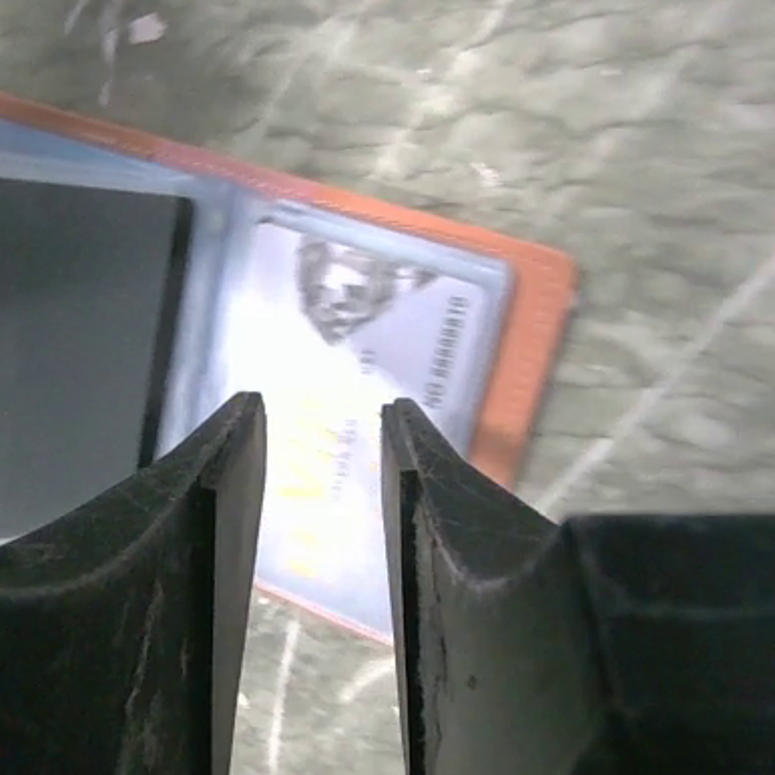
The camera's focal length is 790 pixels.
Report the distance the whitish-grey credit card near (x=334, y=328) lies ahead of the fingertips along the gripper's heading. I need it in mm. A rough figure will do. 28 mm
